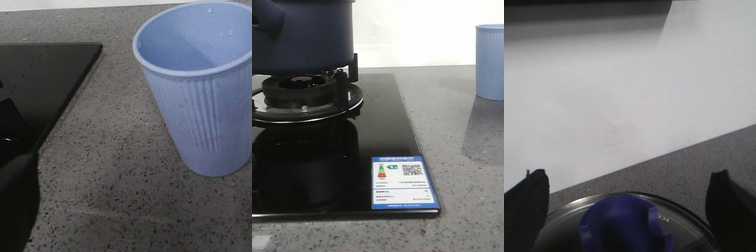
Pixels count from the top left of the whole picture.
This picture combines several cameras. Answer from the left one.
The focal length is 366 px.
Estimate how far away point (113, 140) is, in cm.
31.4
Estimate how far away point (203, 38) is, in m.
0.263
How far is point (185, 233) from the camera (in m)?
0.238
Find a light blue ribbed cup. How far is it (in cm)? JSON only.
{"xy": [204, 94], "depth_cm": 19.9}
